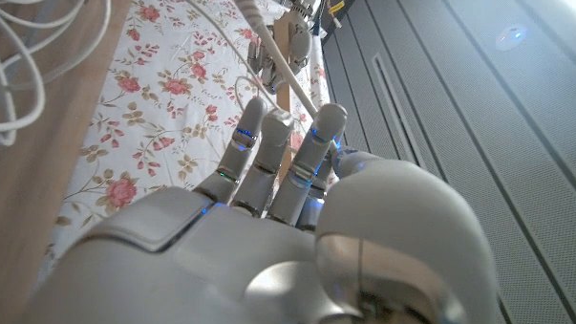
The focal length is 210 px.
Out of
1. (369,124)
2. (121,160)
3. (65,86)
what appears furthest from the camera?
(369,124)

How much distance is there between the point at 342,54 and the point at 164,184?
2.143 m

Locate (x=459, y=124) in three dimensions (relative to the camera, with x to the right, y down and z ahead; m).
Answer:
(0.960, -0.190, 1.208)

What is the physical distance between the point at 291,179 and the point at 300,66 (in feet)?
1.143

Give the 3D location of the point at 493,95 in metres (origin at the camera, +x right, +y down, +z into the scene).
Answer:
(1.039, -0.310, 1.103)

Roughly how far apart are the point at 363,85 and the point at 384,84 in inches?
8.45

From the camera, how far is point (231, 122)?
2.372 ft

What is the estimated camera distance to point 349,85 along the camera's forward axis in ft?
6.659

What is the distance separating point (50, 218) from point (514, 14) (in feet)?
6.124

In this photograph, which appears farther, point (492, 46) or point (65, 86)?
point (492, 46)

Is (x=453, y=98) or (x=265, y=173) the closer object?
(x=265, y=173)

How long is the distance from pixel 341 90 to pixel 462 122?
3.661 feet

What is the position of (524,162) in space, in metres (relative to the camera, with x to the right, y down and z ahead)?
(1.064, 0.002, 0.969)

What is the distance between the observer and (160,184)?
0.535 m

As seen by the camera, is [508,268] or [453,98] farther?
[453,98]

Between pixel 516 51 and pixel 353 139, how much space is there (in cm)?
101.4

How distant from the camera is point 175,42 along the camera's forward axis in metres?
0.736

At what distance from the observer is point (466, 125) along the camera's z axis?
1178 millimetres

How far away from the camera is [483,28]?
1188 mm

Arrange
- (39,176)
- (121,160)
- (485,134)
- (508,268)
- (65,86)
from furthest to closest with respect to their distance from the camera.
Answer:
(485,134), (508,268), (121,160), (65,86), (39,176)

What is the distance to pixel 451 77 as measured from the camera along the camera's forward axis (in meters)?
1.284

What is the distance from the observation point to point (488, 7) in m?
1.188

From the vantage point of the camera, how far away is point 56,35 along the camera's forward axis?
0.314 meters
